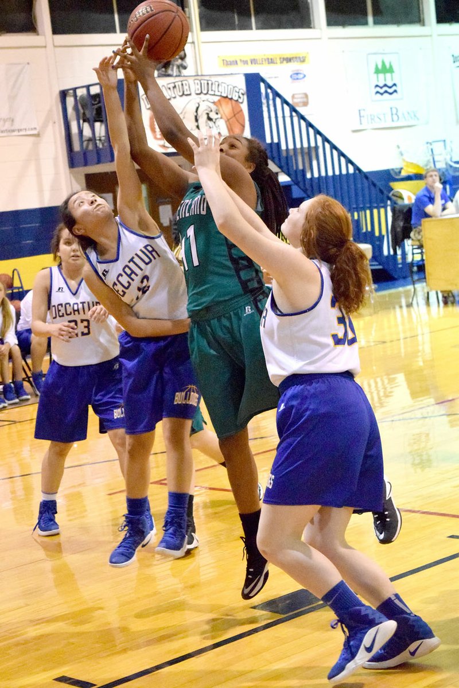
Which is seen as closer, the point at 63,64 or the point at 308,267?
the point at 308,267

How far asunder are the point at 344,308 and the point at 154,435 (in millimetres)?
1569

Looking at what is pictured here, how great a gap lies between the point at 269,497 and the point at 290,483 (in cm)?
8

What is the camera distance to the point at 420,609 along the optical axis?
3.05m

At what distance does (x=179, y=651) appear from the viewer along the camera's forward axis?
2994 millimetres

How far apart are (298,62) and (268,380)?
14481mm

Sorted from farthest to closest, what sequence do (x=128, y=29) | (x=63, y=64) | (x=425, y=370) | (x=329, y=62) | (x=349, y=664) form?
1. (x=329, y=62)
2. (x=63, y=64)
3. (x=425, y=370)
4. (x=128, y=29)
5. (x=349, y=664)

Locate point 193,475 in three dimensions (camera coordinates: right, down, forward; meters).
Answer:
(-0.16, 0.59, 4.07)

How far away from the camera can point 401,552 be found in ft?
12.0

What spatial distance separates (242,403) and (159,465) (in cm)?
283

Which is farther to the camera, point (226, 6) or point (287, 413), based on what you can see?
point (226, 6)

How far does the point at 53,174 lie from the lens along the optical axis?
13.6 metres

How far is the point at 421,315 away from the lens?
11.5 m

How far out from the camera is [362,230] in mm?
15438

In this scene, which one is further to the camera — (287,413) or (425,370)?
(425,370)

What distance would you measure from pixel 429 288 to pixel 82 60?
6370 millimetres

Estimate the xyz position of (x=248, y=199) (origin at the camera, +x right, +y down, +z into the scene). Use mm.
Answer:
(69, -515, 3254)

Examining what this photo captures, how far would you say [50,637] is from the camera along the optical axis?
129 inches

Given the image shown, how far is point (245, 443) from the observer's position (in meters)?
3.36

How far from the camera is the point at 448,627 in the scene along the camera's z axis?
114 inches

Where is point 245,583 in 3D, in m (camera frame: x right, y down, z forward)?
(0.06, 0.84, 3.22)

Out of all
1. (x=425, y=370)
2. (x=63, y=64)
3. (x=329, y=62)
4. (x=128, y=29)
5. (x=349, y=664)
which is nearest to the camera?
(x=349, y=664)

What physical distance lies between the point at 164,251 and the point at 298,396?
4.95 feet
